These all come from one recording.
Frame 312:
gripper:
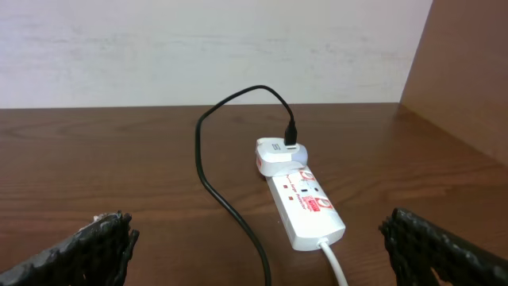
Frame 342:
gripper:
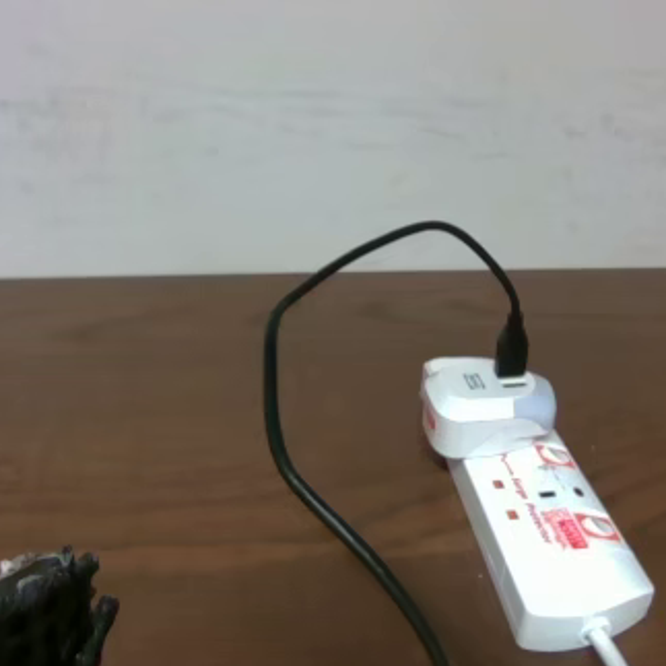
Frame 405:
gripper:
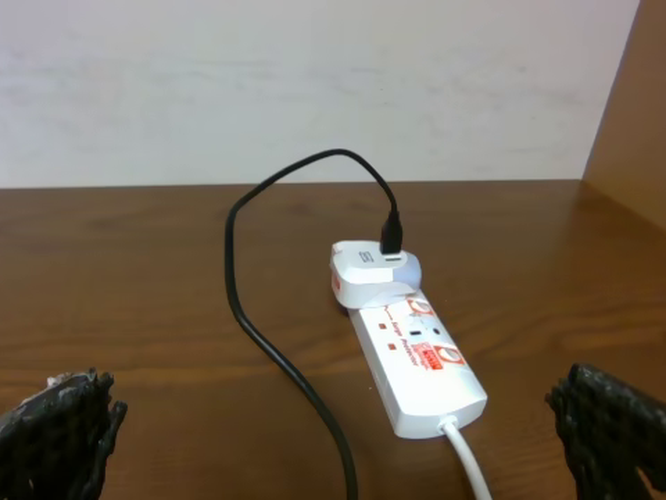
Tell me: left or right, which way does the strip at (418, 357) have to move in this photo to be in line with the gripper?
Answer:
Left
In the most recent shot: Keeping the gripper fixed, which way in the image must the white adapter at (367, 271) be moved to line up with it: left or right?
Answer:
Left
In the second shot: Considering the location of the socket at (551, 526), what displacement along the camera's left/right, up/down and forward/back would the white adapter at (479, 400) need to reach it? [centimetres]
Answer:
Right: 3 centimetres, then down: 6 centimetres, then back: 4 centimetres
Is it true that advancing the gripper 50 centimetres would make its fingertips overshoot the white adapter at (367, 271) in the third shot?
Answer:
Yes
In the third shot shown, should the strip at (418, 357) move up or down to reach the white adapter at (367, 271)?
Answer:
Up
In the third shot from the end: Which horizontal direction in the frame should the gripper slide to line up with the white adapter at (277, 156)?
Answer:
Right
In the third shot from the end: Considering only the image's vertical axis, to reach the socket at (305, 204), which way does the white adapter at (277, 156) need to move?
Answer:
Down
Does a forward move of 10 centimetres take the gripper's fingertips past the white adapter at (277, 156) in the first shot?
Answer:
No
